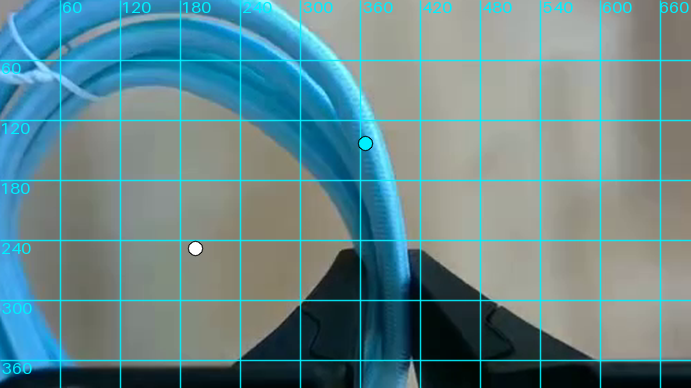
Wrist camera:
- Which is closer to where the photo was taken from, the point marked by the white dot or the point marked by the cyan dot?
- That would be the point marked by the cyan dot.
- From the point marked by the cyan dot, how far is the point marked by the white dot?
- About 9.0cm apart.
